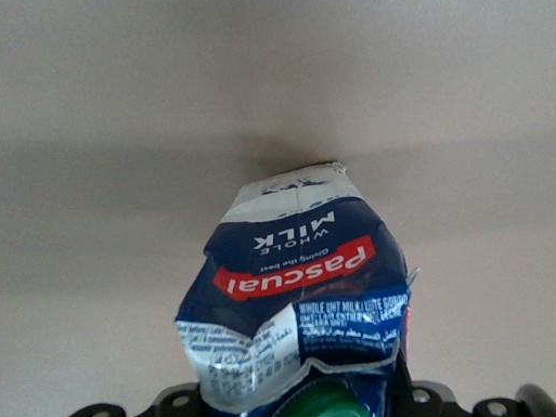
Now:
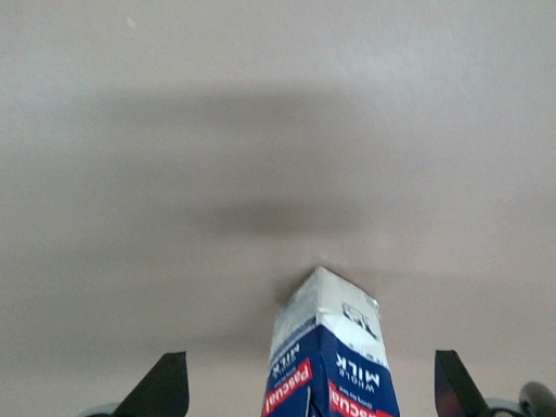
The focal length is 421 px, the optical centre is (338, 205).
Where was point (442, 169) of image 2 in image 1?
[459, 6]
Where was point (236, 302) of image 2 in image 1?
[161, 206]
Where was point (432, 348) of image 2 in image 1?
[427, 265]
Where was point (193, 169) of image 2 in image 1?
[64, 0]
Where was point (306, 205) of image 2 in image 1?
[249, 63]
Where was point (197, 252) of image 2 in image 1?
[95, 136]
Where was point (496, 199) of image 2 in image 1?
[536, 58]
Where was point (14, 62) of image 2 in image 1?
out of view
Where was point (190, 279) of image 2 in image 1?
[91, 175]
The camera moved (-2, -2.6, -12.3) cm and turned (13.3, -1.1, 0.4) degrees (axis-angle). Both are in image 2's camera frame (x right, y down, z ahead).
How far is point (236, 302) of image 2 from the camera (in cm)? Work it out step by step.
In image 1: (161, 206)
Lens distortion: small
Without the rotation = (161, 206) rotated by (-13.3, 1.1, -0.4) degrees = (166, 306)
Shift in x = 166 - 236 = -70 px
Pixels from centre = 166 - 338 = -172 px
Depth = (focal length * move right - pixels from centre * move ahead) / shift = (421 * (-2) - (-172) * (-12.3)) / (-70) = (-842 - 2115.6) / (-70) = -2957.6 / (-70) = 42.3 cm
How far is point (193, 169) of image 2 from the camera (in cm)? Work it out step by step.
In image 1: (64, 0)
Lens distortion: small
Without the rotation = (64, 0) rotated by (-13.3, 1.1, -0.4) degrees = (95, 114)
Shift in x = 95 - 193 = -98 px
Pixels from centre = 95 - 338 = -243 px
Depth = (focal length * move right - pixels from centre * move ahead) / shift = (421 * (-2) - (-243) * (-12.3)) / (-98) = (-842 - 2988.9) / (-98) = -3830.9 / (-98) = 39.1 cm
